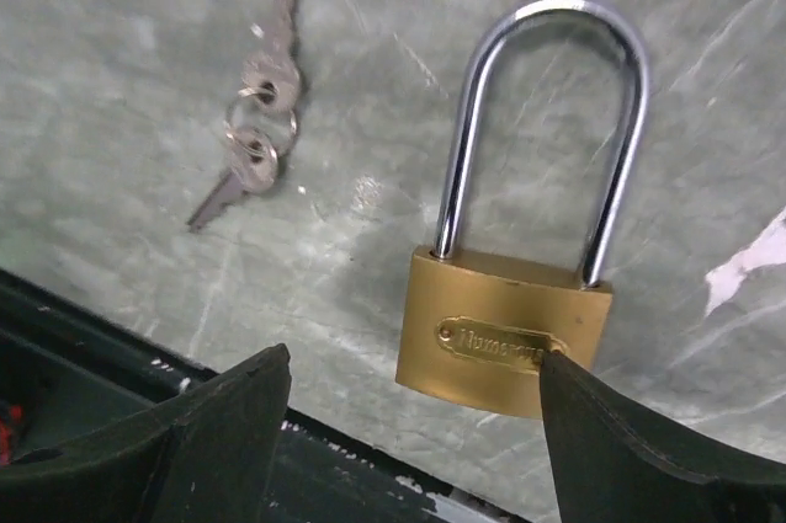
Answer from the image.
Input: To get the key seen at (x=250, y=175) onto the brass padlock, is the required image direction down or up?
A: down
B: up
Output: A: down
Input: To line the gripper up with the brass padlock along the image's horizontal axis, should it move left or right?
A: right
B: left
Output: A: right
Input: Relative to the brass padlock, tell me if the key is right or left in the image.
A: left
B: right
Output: A: left
